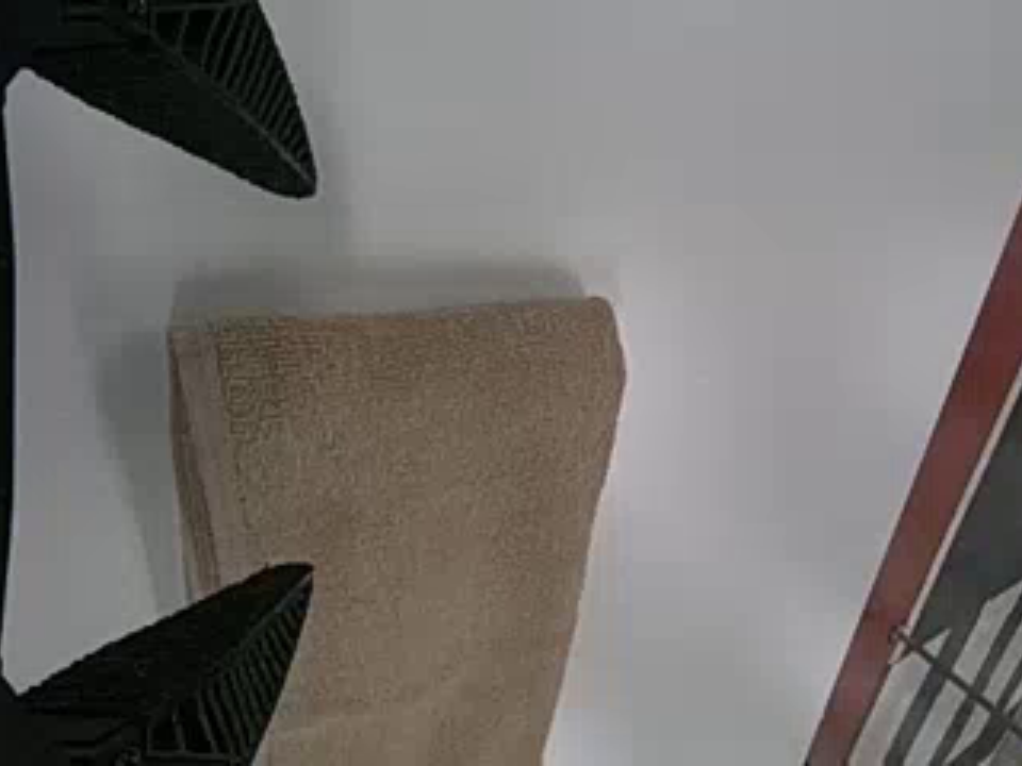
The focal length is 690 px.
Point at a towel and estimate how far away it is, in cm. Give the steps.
Position in the image: (413, 477)
Opposite edges: (188, 554), (593, 528)
Size in the image = √((593 - 188)² + (554 - 528)²) = 406 px
True size ≈ 16.8 cm
Depth = focal length · true size / size in the image = 690 · 16.8 / 406 = 28.6 cm
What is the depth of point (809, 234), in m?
0.367
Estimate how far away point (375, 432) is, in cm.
24.5
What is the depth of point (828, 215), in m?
0.369
